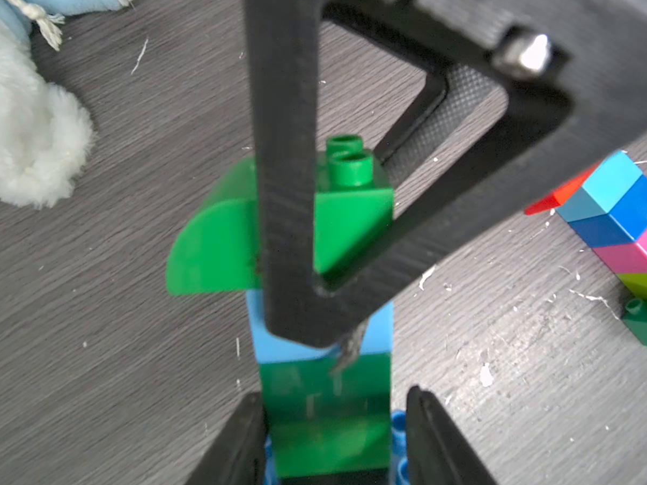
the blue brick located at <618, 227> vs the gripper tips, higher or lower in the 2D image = higher
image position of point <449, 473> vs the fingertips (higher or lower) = lower
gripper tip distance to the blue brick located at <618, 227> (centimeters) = 17.9
